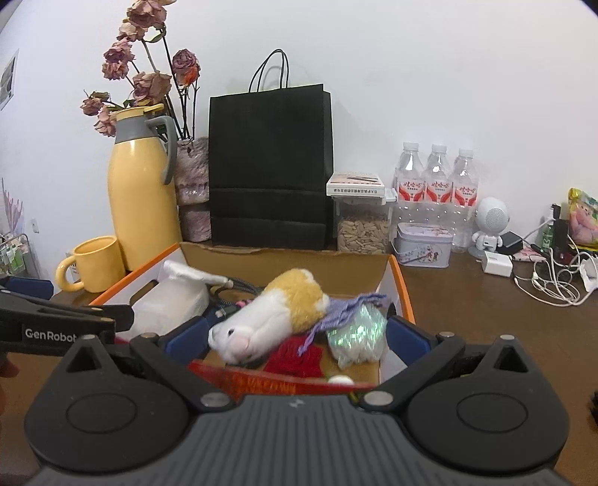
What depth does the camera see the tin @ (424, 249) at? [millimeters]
approx. 477 mm

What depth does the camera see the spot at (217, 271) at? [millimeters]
approx. 429 mm

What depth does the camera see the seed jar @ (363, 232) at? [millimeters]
approx. 514 mm

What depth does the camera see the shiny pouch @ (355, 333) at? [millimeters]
approx. 253 mm

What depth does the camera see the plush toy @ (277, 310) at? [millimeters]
approx. 253 mm

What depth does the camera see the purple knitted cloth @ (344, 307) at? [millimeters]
approx. 264 mm

